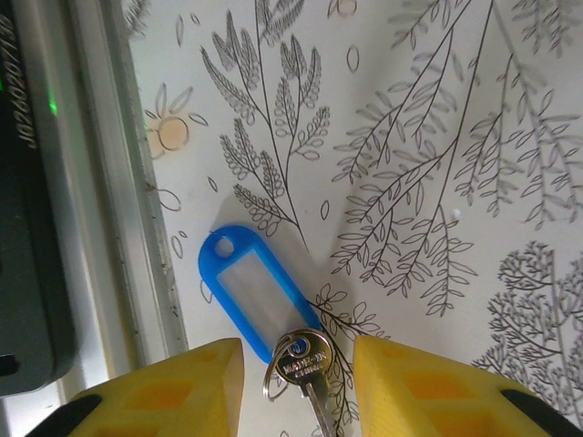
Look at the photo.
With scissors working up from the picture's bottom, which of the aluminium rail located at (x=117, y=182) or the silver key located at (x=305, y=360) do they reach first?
The silver key

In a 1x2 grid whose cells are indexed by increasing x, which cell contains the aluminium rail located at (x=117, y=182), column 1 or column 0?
Column 0

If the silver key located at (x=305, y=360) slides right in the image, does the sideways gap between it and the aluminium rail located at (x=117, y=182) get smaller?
No

